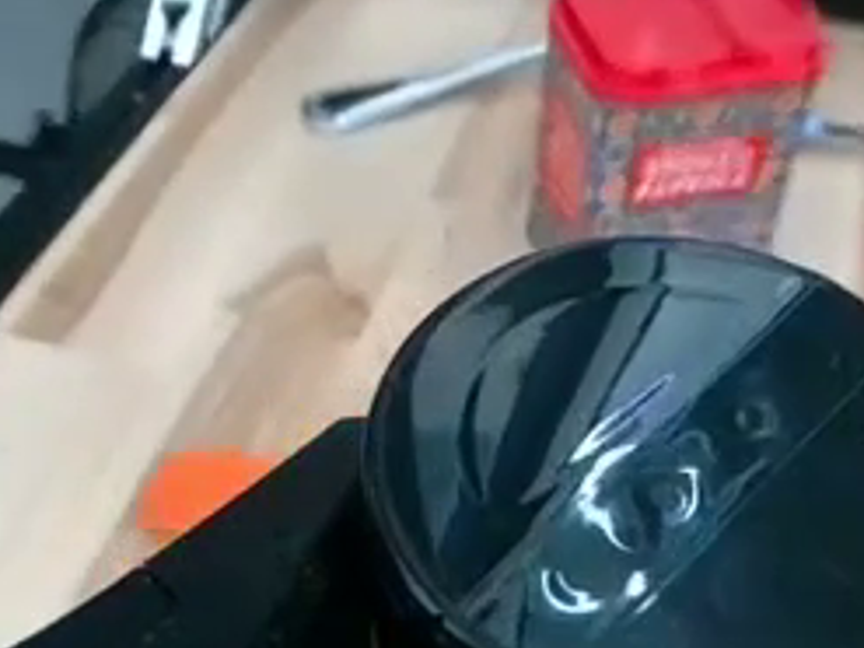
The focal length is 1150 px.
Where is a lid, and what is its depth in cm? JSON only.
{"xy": [669, 40], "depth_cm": 28.3}
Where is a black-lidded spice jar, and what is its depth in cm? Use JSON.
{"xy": [676, 471], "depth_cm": 8.3}
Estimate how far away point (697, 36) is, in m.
0.28
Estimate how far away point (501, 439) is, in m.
0.09
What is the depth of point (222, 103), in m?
0.38
